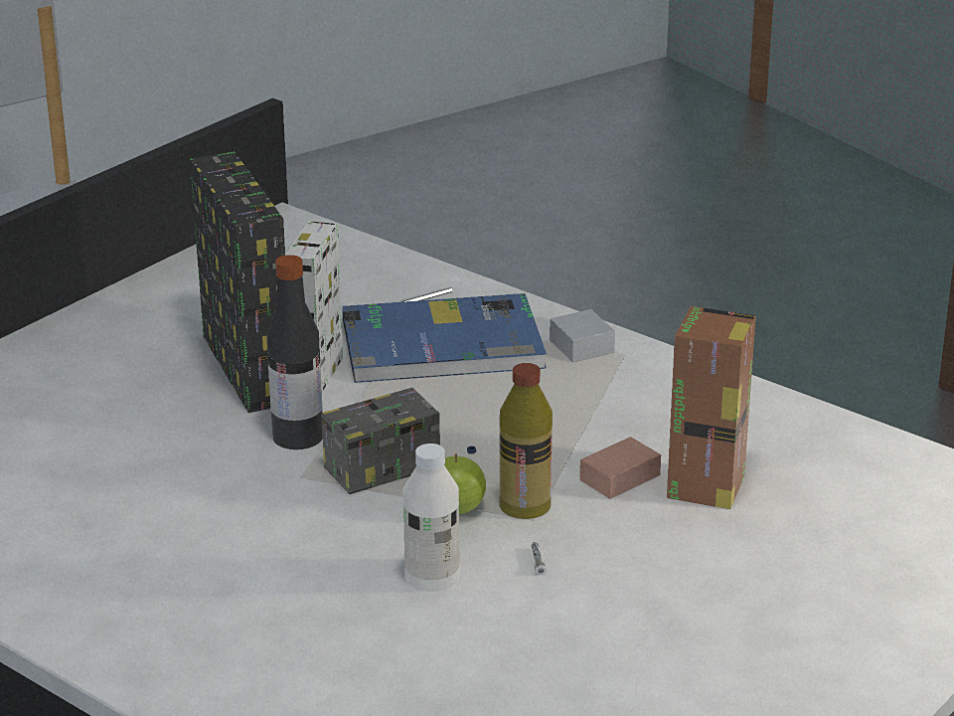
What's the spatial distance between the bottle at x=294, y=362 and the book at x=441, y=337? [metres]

0.3 metres

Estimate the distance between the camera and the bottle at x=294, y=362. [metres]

2.4 metres

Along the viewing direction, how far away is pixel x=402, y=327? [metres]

2.7 metres

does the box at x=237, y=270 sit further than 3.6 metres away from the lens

no

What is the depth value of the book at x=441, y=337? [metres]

2.6 metres

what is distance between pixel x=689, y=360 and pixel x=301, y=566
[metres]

0.5 metres

